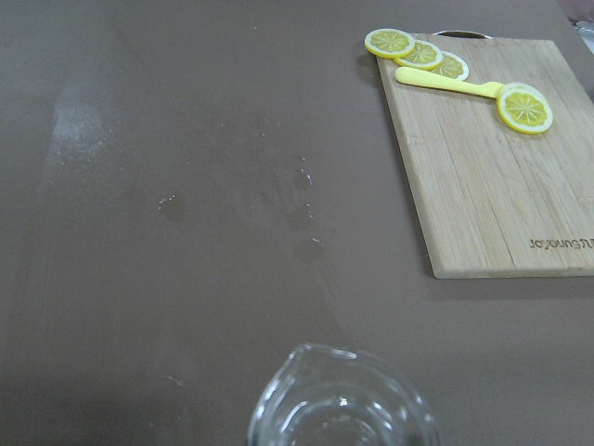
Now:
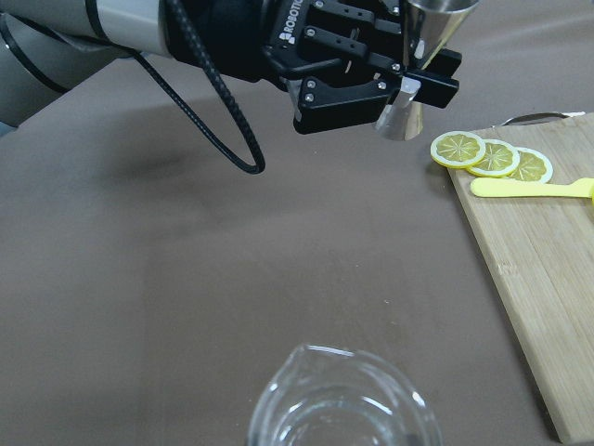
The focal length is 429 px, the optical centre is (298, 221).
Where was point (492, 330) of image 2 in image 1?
[392, 189]
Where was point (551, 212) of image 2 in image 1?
[461, 105]
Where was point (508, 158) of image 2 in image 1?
[432, 56]
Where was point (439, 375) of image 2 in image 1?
[339, 217]
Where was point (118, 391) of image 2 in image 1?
[11, 195]
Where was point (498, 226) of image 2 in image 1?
[413, 108]
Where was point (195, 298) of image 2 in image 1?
[109, 128]
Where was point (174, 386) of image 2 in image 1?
[75, 198]
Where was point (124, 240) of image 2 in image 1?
[39, 68]
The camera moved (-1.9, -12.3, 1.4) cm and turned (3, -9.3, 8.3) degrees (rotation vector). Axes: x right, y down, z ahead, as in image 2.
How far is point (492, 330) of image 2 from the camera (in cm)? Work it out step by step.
In image 1: (392, 189)
Lens distortion: small
Corrected for the turn = (392, 189) rotated by (-3, 9.3, -8.3) degrees = (463, 191)
Disparity in y = 191 - 330 = -139 px
Pixels from centre = 191 - 221 = -30 px
Depth = (focal length * move down - pixels from centre * move ahead) / disparity = (429 * (-12.3) - (-30) * 1.4) / (-139) = (-5276.7 - (-42)) / (-139) = -5234.7 / (-139) = 37.7 cm
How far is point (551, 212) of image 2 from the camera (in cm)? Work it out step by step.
In image 1: (461, 105)
Lens distortion: small
Corrected for the turn = (461, 105) rotated by (-3, 9.3, -8.3) degrees = (525, 92)
Disparity in y = 92 - 212 = -120 px
Pixels from centre = 92 - 221 = -129 px
Depth = (focal length * move down - pixels from centre * move ahead) / disparity = (429 * (-12.3) - (-129) * 1.4) / (-120) = (-5276.7 - (-180.6)) / (-120) = -5096.1 / (-120) = 42.5 cm
